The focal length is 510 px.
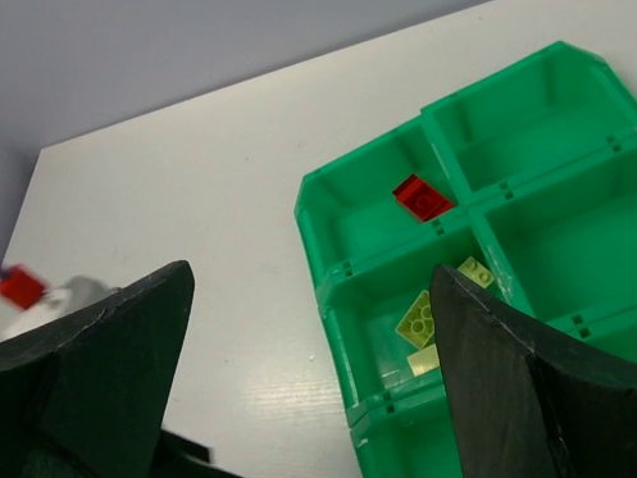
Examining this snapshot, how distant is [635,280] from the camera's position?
0.41 m

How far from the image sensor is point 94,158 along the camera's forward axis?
856 mm

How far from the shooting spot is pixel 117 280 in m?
0.71

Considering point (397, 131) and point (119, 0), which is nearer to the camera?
point (397, 131)

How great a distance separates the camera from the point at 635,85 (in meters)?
0.47

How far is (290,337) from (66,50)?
0.54 metres

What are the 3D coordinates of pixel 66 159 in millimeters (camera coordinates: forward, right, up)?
(896, -452, 142)

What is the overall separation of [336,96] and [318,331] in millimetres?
305

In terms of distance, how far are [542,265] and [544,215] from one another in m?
0.05

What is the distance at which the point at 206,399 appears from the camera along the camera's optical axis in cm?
56.5

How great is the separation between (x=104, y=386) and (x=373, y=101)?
22.35 inches

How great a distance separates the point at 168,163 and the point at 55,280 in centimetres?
24.9

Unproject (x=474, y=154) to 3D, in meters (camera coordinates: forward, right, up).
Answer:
(0.519, 0.163, 0.089)

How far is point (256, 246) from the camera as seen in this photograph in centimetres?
61.3

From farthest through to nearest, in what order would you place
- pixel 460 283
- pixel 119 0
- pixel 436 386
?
pixel 119 0, pixel 436 386, pixel 460 283

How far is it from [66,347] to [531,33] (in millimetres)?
596

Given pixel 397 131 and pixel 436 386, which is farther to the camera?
pixel 397 131

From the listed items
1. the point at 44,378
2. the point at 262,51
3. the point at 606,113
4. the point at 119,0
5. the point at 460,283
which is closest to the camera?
the point at 44,378

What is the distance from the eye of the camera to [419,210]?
0.48 meters

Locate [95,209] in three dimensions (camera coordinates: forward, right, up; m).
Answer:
(0.796, -0.352, 0.047)

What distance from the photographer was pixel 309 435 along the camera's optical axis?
1.621 ft

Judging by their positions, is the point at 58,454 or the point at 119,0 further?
the point at 119,0

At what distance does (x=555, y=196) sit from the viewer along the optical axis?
0.41 meters
